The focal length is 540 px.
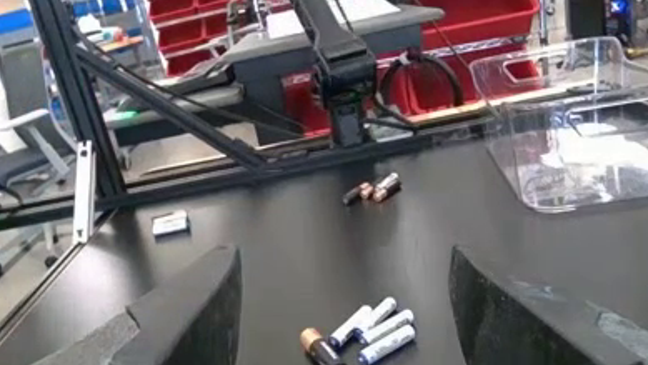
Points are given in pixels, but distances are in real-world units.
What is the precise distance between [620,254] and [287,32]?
2.516 feet

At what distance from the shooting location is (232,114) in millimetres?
909

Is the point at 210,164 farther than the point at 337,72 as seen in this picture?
Yes

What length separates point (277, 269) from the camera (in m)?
0.495

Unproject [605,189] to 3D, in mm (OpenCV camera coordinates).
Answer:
(240, 6, 475)

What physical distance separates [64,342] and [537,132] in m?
0.448

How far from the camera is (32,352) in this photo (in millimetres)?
443

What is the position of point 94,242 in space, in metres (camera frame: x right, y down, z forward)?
(-0.277, 0.072, 0.636)

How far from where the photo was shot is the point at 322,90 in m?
0.724

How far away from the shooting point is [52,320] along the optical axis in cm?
48.3

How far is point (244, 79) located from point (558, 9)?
330.4cm

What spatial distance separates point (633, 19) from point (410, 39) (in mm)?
3267

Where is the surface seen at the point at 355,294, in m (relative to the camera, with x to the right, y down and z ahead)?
(0.024, 0.088, 0.431)

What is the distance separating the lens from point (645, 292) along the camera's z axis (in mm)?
369

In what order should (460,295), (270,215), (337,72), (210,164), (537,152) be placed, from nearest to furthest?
(460,295) < (537,152) < (270,215) < (337,72) < (210,164)

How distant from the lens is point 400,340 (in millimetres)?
359

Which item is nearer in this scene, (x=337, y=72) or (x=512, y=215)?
(x=512, y=215)

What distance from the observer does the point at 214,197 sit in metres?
0.697

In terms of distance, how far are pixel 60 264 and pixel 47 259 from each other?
3.6cm

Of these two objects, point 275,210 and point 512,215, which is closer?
point 512,215

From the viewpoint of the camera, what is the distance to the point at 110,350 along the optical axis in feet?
0.203

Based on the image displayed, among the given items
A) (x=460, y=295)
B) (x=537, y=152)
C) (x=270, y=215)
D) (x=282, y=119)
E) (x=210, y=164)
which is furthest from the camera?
(x=282, y=119)

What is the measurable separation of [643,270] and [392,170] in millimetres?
313
